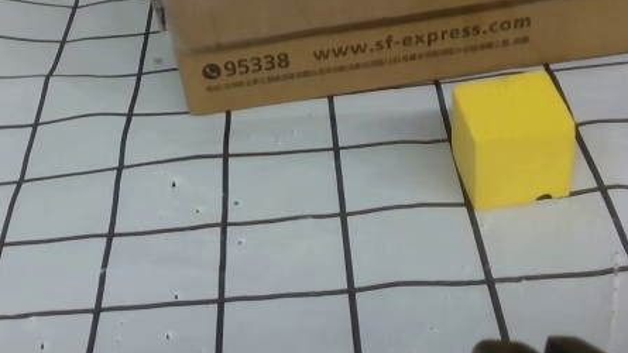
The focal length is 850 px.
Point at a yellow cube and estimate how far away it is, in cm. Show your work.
Position in the image: (511, 137)
Endpoints: (503, 76), (525, 203)
Apparent span = sqrt((525 - 503)^2 + (203 - 76)^2) = 129 px
Real span ≈ 4.9 cm
Depth = focal length * real span / apparent span = 850 * 4.9 / 129 = 32.3 cm
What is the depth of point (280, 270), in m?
0.32
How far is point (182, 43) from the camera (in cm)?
37.2
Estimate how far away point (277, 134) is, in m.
0.38
